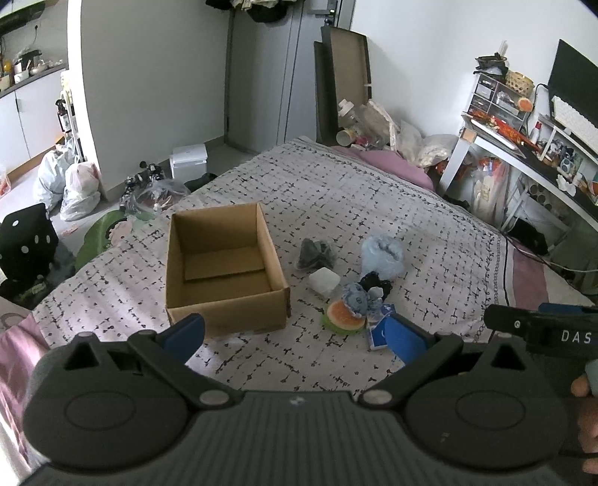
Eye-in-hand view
is the blue plush toy at (357, 297) more distant from the lens than the surface at (194, 35)
no
Do you think the dark grey cloth at (316, 254) or the patterned bedspread at (374, 209) is closer to the camera?
the dark grey cloth
Please report the distance between the lens and the white block at (324, 280). Report lengths in centimeters. A rough figure will do.
around 43 cm
Tell me the distance from the camera to the surface at (321, 45). Report lengths in centimeters. A rough figure will do.
around 77 cm
How far into the scene is the light blue fluffy ball at (383, 254), counting from the camera, in centimeters? A rough figure will do.
around 44 cm
Under 81 cm from the camera, the black scrunchie at (376, 282)?
yes
